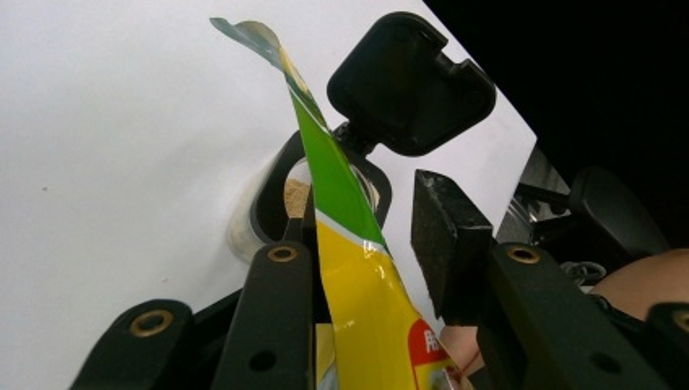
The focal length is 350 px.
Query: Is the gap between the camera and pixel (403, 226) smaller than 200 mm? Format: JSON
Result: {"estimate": false}
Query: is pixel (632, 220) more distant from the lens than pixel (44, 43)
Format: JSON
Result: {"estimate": true}
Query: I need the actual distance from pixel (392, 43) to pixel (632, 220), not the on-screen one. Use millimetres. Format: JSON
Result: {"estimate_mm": 389}
